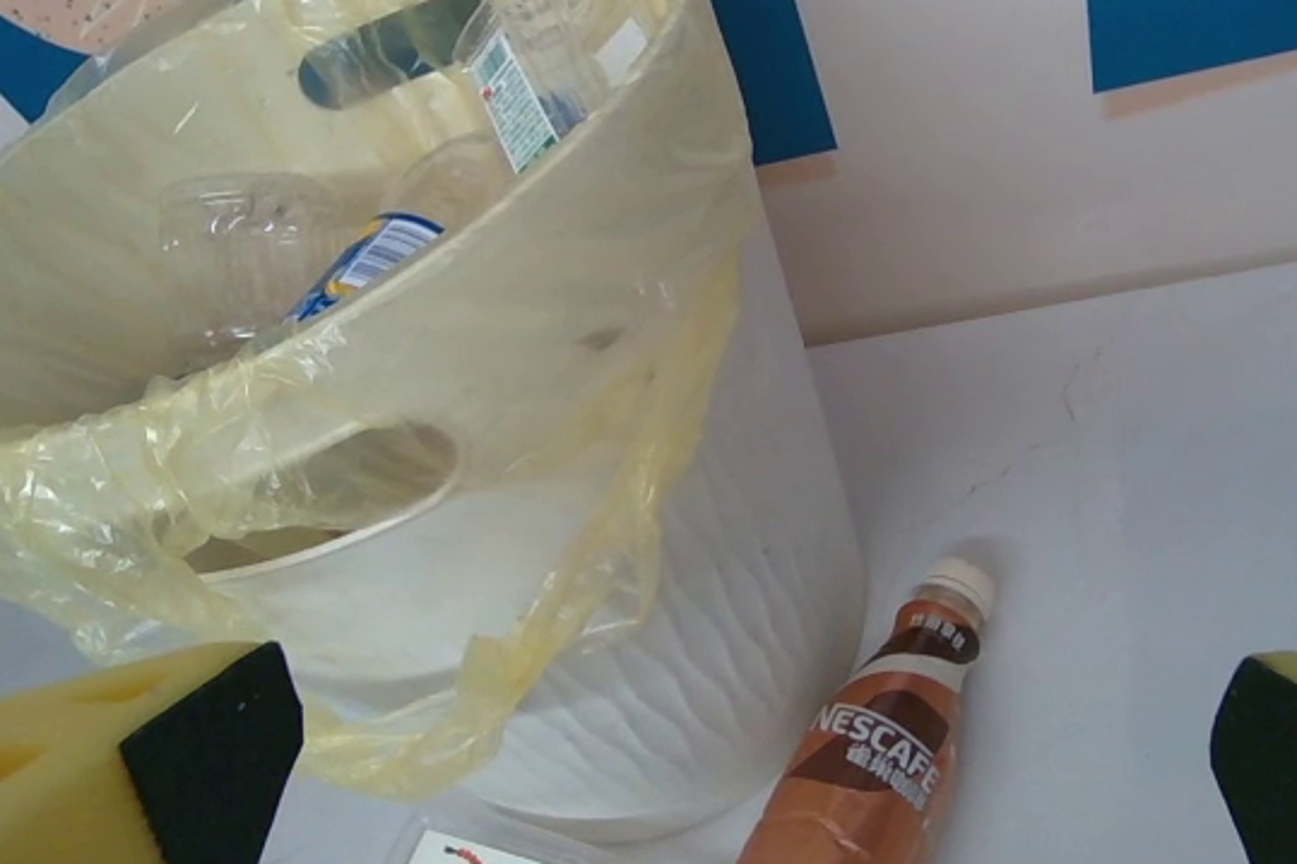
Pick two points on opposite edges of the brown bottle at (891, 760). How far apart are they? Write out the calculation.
Real size ≈ 5.2 cm
Opposite edges: (811, 726), (946, 785)
Apparent size = √((946 − 811)² + (785 − 726)²) = 147 px
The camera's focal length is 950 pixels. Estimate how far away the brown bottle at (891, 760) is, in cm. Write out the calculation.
Depth = focal length × real size ÷ apparent size = 950 × 5.2 ÷ 147 = 33.6 cm
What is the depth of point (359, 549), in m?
0.218
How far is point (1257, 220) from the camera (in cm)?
49.1
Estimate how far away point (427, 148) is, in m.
0.420
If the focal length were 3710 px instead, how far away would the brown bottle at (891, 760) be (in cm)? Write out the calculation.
Depth = focal length × real size ÷ apparent size = 3710 × 5.2 ÷ 147 = 131.2 cm
